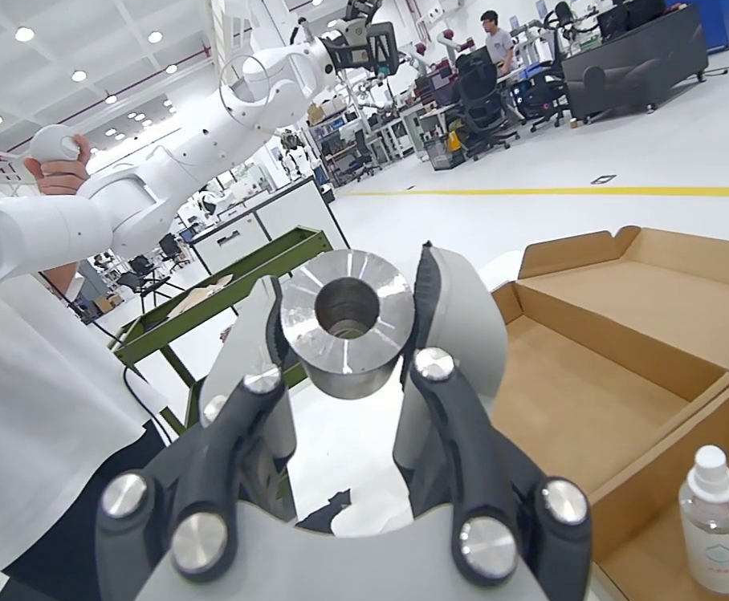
What is the direct line distance between point (144, 118) and point (718, 253)? Use inches. Answer in JSON.
Answer:
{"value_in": 319.5}
Depth of point (42, 349) from the viewer? Use inches. Answer in JSON.
Answer:
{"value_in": 21.7}
Distance from point (663, 270) to point (10, 507)? Use inches. Answer in JSON.
Answer:
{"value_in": 38.1}
Measure the straight-line distance from point (700, 379) to point (42, 349). Use inches. Answer in JSON.
Answer:
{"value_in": 32.3}
what depth is point (663, 270) at
Use inches. Answer in JSON.
Answer:
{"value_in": 21.9}
